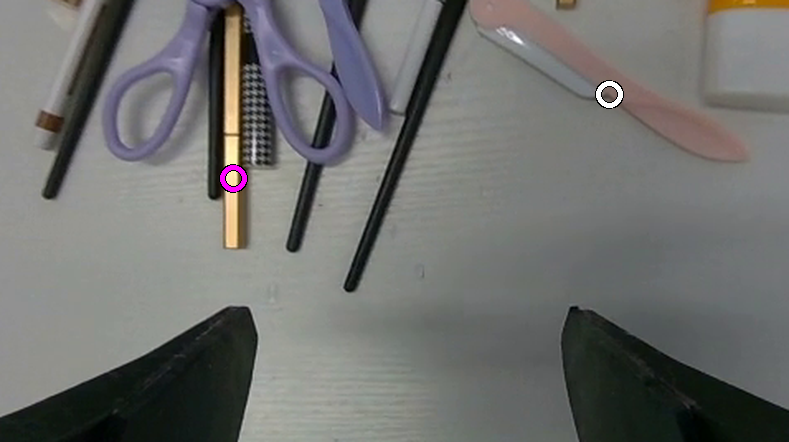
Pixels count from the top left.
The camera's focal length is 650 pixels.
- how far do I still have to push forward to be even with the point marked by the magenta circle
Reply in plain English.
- Looking down the gripper's axis, the fingertips are behind the point marked by the magenta circle by 8.0cm.
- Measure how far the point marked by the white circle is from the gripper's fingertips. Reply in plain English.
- The Euclidean distance from the gripper fingertips to the point marked by the white circle is 11.6cm.
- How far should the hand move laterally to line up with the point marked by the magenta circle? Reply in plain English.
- The lateral move that lines the hand up with the point marked by the magenta circle is 6.0cm left.
